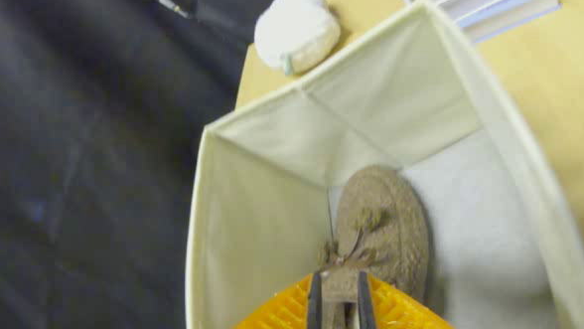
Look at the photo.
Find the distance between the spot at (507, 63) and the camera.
274 mm.
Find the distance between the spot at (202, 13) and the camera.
748 mm.
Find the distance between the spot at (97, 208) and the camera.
473 mm.
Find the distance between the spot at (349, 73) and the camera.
200 mm.
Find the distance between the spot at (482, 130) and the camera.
272 mm.
